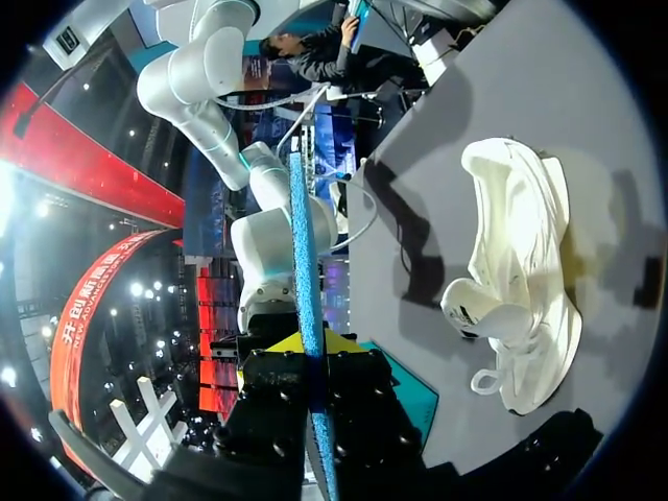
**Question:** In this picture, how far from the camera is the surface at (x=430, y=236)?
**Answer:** It's 0.39 m away.

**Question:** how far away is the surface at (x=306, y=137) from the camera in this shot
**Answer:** 2.38 m, roughly.

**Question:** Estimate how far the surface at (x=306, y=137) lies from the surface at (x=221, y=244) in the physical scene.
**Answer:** Looks like 1.56 m.

